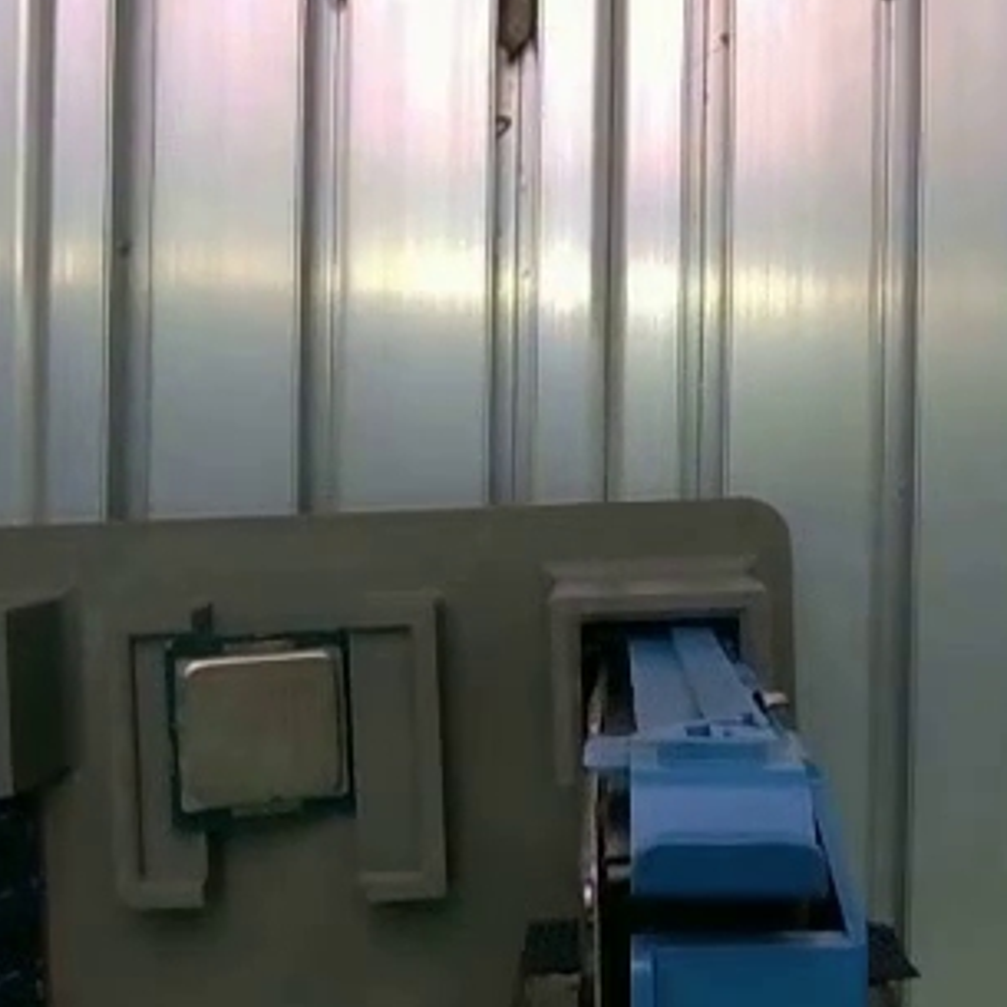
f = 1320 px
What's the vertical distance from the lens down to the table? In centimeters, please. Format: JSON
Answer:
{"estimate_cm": 27.4}
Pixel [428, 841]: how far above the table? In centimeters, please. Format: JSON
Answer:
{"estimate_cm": 1.8}
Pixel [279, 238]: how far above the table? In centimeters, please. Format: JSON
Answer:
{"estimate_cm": 0.0}
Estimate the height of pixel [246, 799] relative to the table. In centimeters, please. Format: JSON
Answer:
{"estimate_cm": 1.9}
